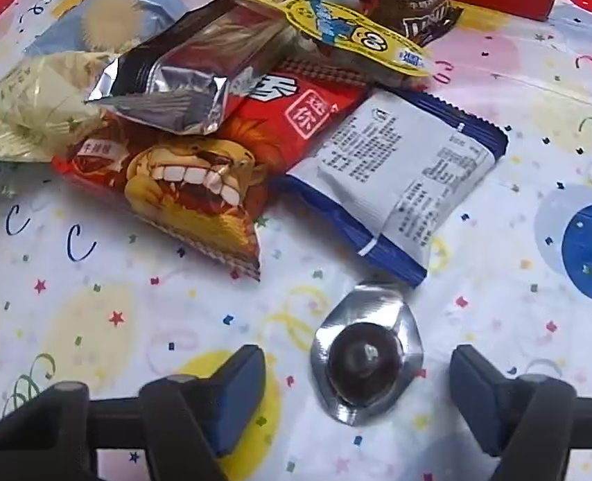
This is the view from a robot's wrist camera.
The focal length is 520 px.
> What's the as-the-crow-flies distance from the foil-wrapped chocolate @ (x=367, y=359) to the surface at (x=274, y=26)? No need to be exact. Spell it out.
Fourteen centimetres
> Depth reading at the surface at (x=514, y=472)? No need to be exact. Spell it out.
Six centimetres
> What is the Euclidean distance between the surface at (x=392, y=423) and the surface at (x=249, y=315)? No need to be exact. Spell it out.
Six centimetres
> how much deeper in the frame is the surface at (x=274, y=26) than the foil-wrapped chocolate @ (x=367, y=359)
No need to be exact. Spell it out.
Five centimetres
> How far off is the surface at (x=392, y=423) from whoever took this picture? No need to be exact. Spell it out.
Sixteen centimetres
> Can you measure the surface at (x=376, y=378) to the surface at (x=514, y=472)? No need to be exact. Spell it out.
Nine centimetres
